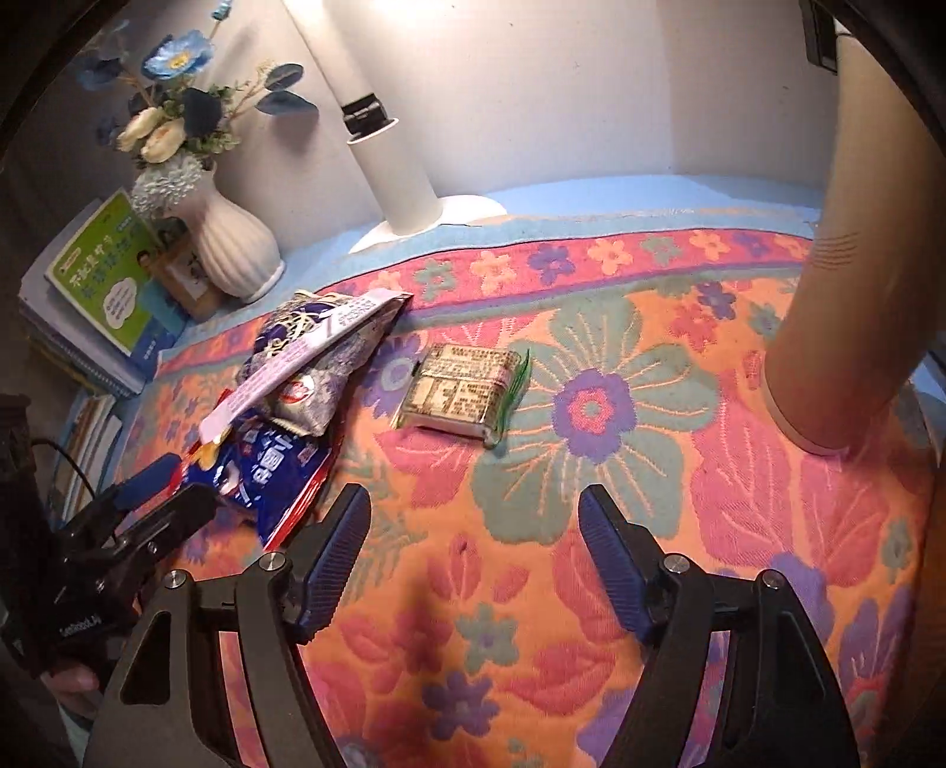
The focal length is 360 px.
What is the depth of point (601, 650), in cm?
10.8
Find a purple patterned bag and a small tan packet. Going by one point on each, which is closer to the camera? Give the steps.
Purple patterned bag: at (332, 360), depth: about 19.2 cm
Small tan packet: at (460, 393), depth: about 17.1 cm
Compare the depths: 17.1 < 19.2
Answer: small tan packet
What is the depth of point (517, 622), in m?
0.12
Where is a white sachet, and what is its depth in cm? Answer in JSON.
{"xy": [284, 360], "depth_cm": 17.9}
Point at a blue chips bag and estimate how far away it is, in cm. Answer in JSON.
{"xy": [277, 473], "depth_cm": 16.9}
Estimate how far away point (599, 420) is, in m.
0.16
